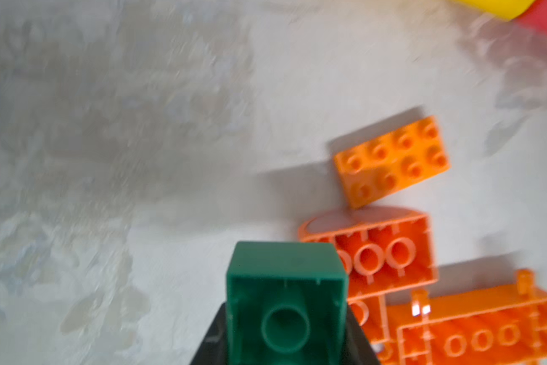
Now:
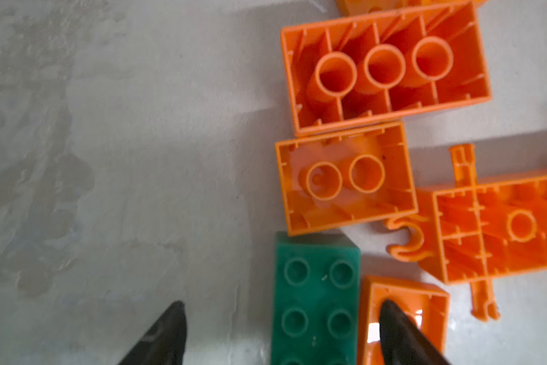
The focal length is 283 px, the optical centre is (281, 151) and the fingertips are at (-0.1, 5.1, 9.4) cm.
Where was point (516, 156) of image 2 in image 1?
[458, 277]
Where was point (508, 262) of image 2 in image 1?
out of view
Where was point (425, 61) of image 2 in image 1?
[397, 252]
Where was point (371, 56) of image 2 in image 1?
[361, 252]
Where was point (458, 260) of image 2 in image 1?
out of view
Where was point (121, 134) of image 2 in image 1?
[171, 270]
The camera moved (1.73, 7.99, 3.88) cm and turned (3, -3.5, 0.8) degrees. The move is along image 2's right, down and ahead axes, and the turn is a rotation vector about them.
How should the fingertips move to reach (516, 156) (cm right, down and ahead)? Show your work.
Same point in image 1: (458, 277)
Lens distortion: small
With the camera's turn undone = (458, 277) rotated by (-3, 3.5, -0.8) degrees = (490, 298)
Shift in y = 298 − 156 = 142 px
Pixels from centre = 298 − 151 = 147 px
Depth = (focal length × move down − pixels from centre × move ahead) ÷ shift = (283 × 7.99 − 147 × 3.88) ÷ 142 = (2261.17 − 570.36) ÷ 142 = 1690.81 ÷ 142 = 11.9 cm
Right of the camera = (x − centre x) × depth ÷ focal length = (516 − 281) × 11.9 ÷ 283 = 9.9 cm
Down from the camera = (y − centre y) × depth ÷ focal length = (156 − 151) × 11.9 ÷ 283 = 0.2 cm
From the fingertips = (right, down, depth) − fingertips = (9.9, 0.2, 11.9) − (-0.1, 5.1, 9.4) = (10.0, -4.9, 2.5) cm
Is that point where the fingertips would close? no
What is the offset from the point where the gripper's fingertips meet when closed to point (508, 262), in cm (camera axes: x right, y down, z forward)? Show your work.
Same point in image 1: out of view, so can't triangulate
Depth ≈ 10.5 cm
Right of the camera ≈ 8.5 cm
Down from the camera ≈ 3.9 cm
From the fingertips = (right, down, depth) − fingertips = (8.5, 3.9, 10.5) − (-0.1, 5.1, 9.4) = (8.6, -1.2, 1.1) cm
Is that point where the fingertips would close? no
